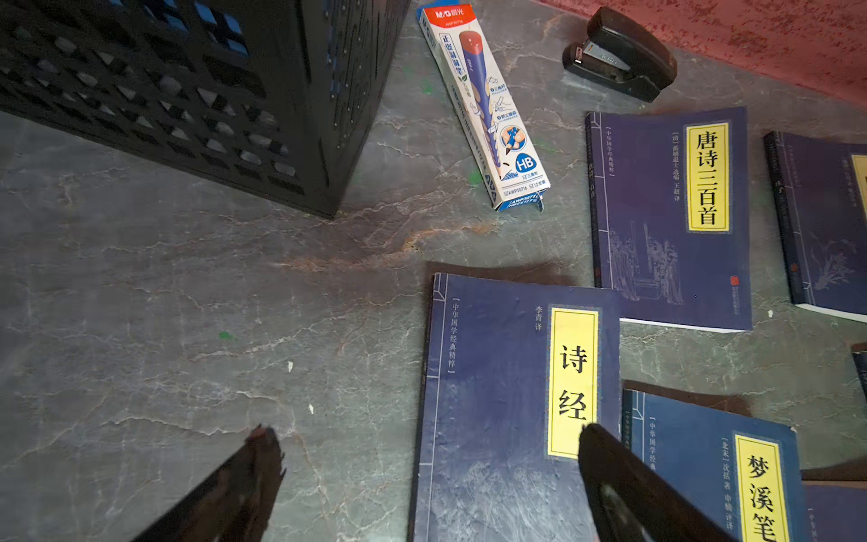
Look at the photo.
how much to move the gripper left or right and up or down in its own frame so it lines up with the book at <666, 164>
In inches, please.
8.6in to the right, 1.6in up

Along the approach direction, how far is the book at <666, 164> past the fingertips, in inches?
9.0in

